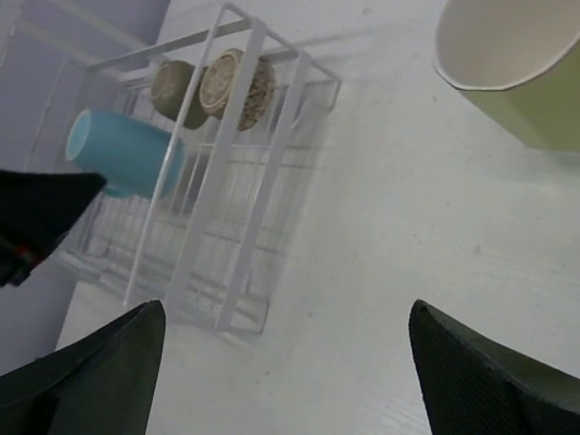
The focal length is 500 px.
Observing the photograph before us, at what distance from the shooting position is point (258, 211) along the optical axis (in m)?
0.431

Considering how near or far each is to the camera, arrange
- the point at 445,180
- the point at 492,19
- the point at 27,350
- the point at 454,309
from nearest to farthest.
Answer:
the point at 492,19
the point at 454,309
the point at 445,180
the point at 27,350

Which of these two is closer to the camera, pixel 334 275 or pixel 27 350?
pixel 334 275

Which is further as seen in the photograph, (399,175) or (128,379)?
(399,175)

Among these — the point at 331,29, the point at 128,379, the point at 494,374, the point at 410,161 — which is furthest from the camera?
the point at 331,29

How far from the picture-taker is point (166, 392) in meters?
0.538

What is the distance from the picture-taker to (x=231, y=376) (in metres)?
0.470

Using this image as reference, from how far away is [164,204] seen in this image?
25.96 inches

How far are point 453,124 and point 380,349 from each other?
17.5 centimetres

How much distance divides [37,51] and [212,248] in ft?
1.495

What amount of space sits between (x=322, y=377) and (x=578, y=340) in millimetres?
189

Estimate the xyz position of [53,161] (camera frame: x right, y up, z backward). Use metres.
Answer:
(-0.334, 0.079, -0.701)

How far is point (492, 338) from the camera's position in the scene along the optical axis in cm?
30.7

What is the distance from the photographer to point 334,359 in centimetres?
38.9

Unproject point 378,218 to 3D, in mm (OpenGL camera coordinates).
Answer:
(70, -1, -397)

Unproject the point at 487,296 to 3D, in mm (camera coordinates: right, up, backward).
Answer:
(126, -51, -316)

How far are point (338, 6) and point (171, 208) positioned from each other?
0.314m

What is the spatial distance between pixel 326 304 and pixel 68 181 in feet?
0.751

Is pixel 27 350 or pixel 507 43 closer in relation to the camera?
pixel 507 43

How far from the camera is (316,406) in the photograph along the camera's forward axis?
38.8 cm

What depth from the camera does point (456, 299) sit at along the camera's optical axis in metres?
0.330

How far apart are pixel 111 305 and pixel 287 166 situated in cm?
35.6

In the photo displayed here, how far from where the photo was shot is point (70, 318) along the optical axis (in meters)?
0.783
